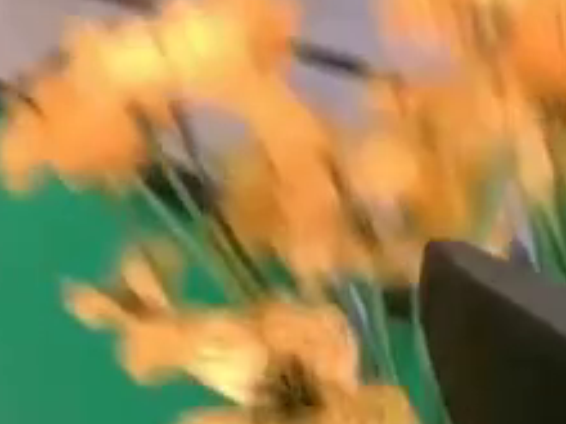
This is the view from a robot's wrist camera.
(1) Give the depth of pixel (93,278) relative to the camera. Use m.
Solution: 0.504 metres
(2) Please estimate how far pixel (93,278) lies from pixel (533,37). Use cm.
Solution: 38.0 centimetres
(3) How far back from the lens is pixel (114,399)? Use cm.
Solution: 43.9 centimetres
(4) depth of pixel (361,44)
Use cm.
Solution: 223.4 centimetres
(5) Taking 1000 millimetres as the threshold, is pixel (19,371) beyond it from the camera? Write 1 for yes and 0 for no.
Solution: 0
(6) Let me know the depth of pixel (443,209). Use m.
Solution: 0.167 metres
